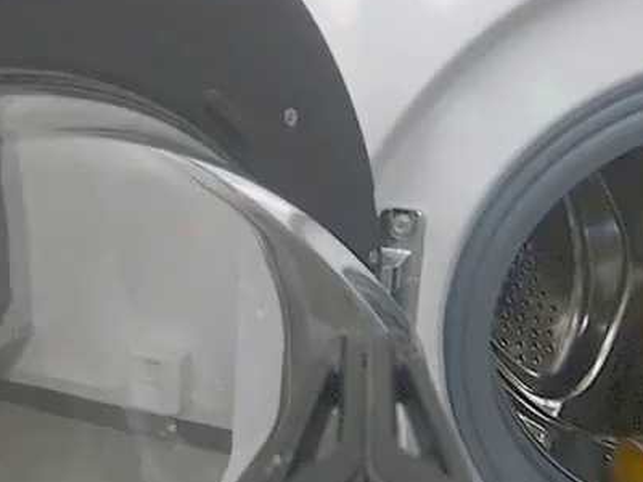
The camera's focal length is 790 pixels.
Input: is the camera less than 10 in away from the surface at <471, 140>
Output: No
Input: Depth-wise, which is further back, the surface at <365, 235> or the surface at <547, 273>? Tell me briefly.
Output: The farther one is the surface at <547, 273>.
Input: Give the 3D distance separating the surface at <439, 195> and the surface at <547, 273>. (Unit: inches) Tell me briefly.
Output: roughly 15.7 in
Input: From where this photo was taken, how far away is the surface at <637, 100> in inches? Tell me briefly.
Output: Depth: 15.9 in.
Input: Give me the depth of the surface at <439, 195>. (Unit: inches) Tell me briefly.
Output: Maybe 18.1 in.
